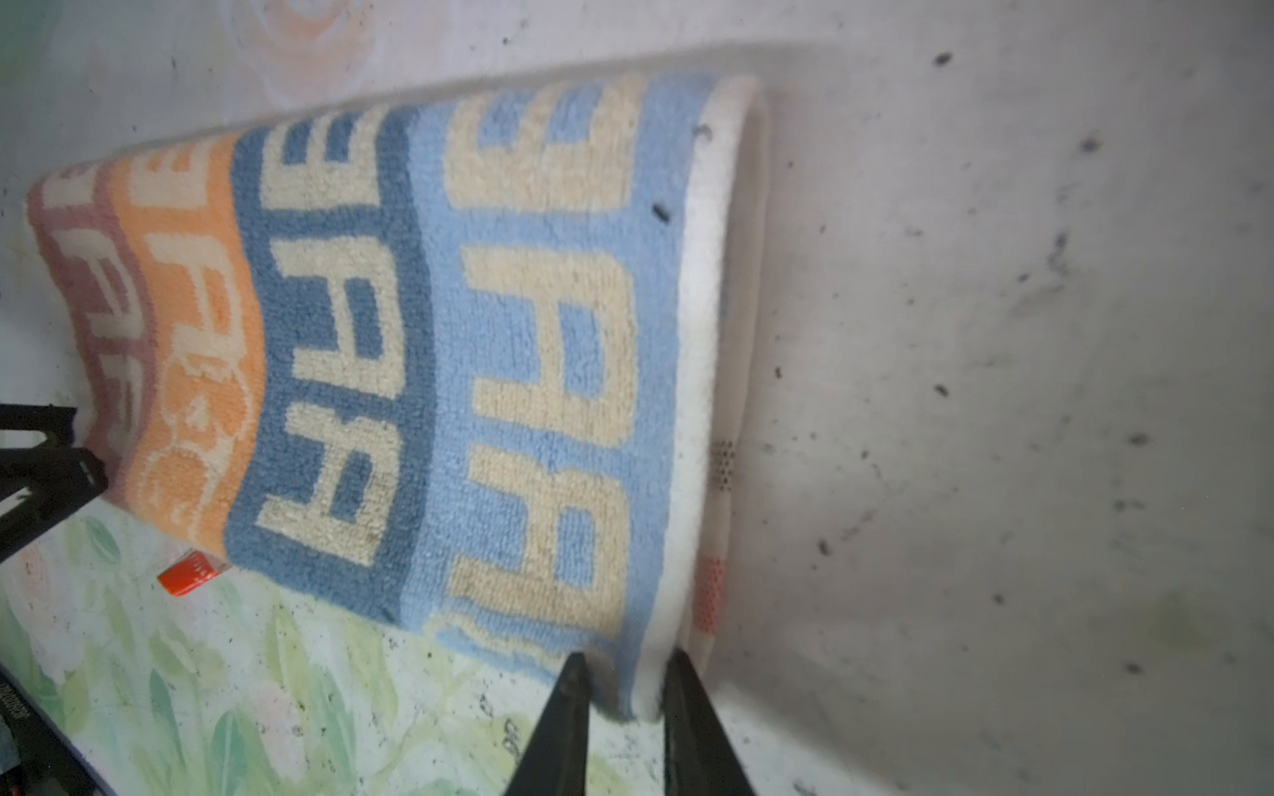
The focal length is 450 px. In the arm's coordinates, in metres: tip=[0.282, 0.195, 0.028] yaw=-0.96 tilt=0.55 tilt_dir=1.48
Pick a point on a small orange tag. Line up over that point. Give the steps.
Small orange tag: at (196, 568)
Going straight down, the gripper lands at: (622, 673)
Gap right in the picture ≈ -0.187 m
Gap up in the picture ≈ -0.014 m, after correcting for the viewing angle (in raw pixels, the point is above the landing spot)
Picture right, in the arm's axes = (cos(yaw), sin(yaw)) = (cos(-0.96), sin(-0.96)) = (0.574, -0.819)
Picture up, in the arm's axes = (-sin(yaw), cos(yaw)) = (0.819, 0.574)
Move = gap right × picture right + gap up × picture up = -0.187 × (0.574, -0.819) + (-0.014) × (0.819, 0.574) = (-0.119, 0.145) m
Target = tip + move = (0.282, 0.195) + (-0.119, 0.145) = (0.163, 0.340) m
Distance to move = √((-0.119)² + 0.145²) = 0.188 m
Lined up before moving (within 0.02 m)? 0.188 ≥ 0.02, so no
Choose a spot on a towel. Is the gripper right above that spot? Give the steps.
Towel: at (413, 319)
Going straight down, the gripper lands at: (622, 673)
Gap right in the picture ≈ -0.048 m
Gap up in the picture ≈ 0.070 m
Picture right, in the arm's axes = (cos(yaw), sin(yaw)) = (cos(-0.96), sin(-0.96)) = (0.574, -0.819)
Picture up, in the arm's axes = (-sin(yaw), cos(yaw)) = (0.819, 0.574)
Move = gap right × picture right + gap up × picture up = -0.048 × (0.574, -0.819) + 0.070 × (0.819, 0.574) = (0.030, 0.079) m
Target = tip + move = (0.282, 0.195) + (0.030, 0.079) = (0.312, 0.274) m
Distance to move = √(0.030² + 0.079²) = 0.085 m
Lined up (within 0.02 m)? 0.085 ≥ 0.02, so no
